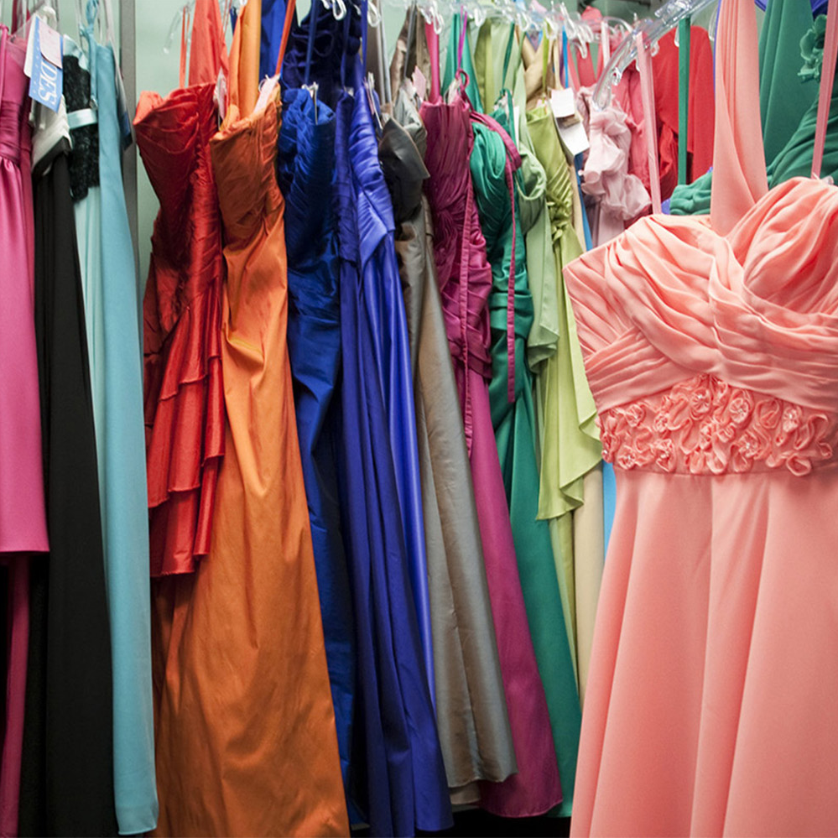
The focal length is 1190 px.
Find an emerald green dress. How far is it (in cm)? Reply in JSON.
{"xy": [521, 414], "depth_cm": 213.9}
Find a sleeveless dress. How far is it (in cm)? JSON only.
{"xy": [318, 372], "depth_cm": 195.7}
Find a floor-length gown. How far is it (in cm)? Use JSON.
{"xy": [481, 450], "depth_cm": 205.9}
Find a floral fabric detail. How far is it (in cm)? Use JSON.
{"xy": [726, 430], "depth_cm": 135.5}
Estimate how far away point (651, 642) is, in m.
1.409
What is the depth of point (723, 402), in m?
1.364
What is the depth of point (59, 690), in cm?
169.9
